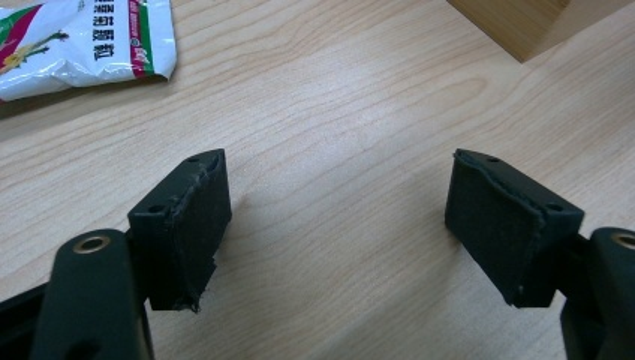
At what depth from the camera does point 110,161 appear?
0.11m

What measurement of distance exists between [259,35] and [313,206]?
0.08m

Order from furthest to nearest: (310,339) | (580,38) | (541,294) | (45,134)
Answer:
(580,38) → (45,134) → (310,339) → (541,294)

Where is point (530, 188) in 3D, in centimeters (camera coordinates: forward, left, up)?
(6.3, -4.2, -0.2)

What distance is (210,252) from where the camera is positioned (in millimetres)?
74

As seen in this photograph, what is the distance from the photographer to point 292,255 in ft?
0.32

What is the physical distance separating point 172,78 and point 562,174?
14.6 centimetres

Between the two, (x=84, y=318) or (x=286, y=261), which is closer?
(x=84, y=318)

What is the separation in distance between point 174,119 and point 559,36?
0.509 ft

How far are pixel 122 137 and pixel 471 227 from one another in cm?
11.5

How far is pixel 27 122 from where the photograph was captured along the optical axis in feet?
0.38

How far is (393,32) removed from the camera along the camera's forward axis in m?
0.14

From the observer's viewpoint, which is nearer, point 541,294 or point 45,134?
point 541,294

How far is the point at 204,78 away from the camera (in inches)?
4.96

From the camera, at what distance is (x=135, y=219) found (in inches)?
2.21

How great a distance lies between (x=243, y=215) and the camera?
10.2cm

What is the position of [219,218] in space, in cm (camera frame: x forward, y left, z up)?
(8.0, 2.4, -1.0)
